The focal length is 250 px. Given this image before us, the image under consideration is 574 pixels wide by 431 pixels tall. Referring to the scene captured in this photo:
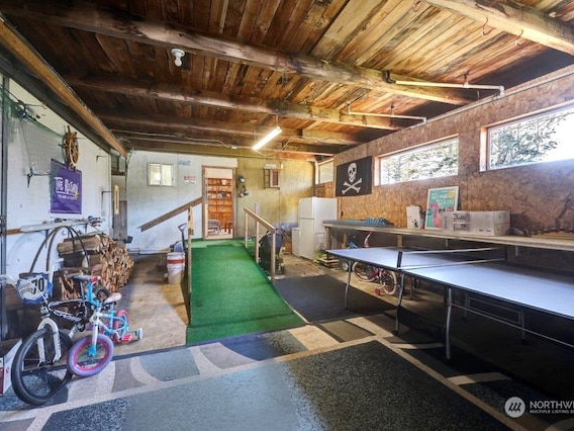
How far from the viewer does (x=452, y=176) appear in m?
4.31

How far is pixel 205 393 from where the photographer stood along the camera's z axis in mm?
1991

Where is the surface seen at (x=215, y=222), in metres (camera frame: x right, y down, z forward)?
(-2.75, 0.26, 9.39)

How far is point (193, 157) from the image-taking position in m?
7.15

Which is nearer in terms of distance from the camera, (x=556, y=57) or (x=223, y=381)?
(x=223, y=381)

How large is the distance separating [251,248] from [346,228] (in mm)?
2414

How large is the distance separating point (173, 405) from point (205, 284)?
228cm

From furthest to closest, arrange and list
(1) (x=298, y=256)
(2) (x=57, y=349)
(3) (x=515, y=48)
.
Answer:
(1) (x=298, y=256), (3) (x=515, y=48), (2) (x=57, y=349)

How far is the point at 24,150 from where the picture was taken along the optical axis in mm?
2710

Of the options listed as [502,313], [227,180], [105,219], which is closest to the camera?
[502,313]

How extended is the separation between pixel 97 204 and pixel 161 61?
11.3ft

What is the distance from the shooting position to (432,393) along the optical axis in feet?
6.62

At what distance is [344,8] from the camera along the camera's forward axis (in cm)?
229

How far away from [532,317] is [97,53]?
628 cm

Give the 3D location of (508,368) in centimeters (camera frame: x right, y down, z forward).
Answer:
(206, 143, 238)

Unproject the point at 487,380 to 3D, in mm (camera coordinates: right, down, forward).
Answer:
(1724, 1429, 2193)

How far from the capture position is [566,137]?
3.06m

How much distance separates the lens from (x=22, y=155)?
2.68 m

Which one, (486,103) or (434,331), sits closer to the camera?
(434,331)

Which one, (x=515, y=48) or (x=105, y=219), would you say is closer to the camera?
(x=515, y=48)

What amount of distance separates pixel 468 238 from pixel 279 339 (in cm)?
284

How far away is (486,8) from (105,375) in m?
4.58

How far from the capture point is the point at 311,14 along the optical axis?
93.1 inches
